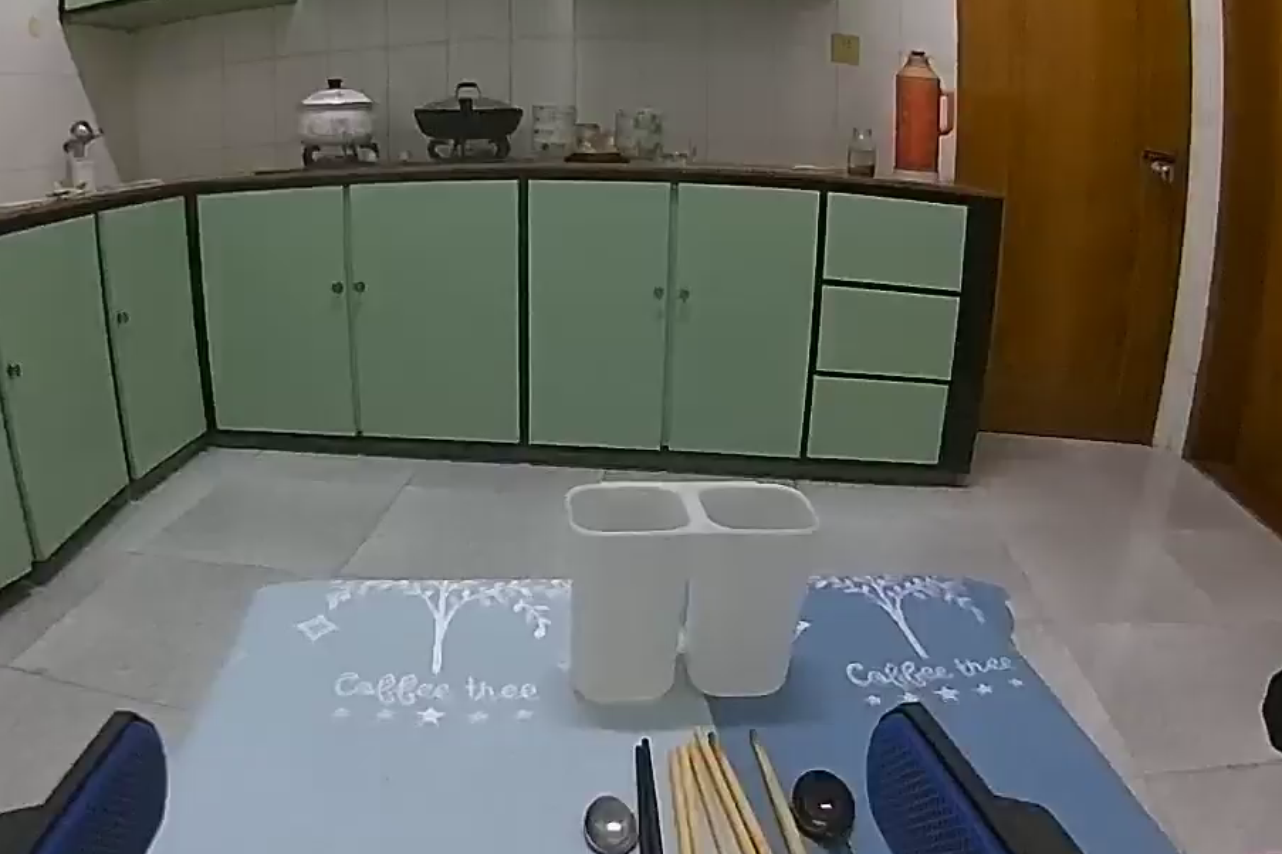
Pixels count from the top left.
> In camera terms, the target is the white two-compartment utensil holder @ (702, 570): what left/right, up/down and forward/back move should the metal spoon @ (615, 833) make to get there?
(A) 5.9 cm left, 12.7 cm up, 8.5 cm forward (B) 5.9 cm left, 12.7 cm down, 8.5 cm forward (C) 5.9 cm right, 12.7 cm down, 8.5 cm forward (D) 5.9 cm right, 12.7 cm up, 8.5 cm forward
(D) 5.9 cm right, 12.7 cm up, 8.5 cm forward
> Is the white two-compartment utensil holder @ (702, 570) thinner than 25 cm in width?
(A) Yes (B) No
(A) Yes
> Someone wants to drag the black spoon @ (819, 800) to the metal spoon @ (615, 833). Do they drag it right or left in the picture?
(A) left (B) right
(A) left
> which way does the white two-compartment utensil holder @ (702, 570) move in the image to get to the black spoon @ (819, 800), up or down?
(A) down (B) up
(A) down
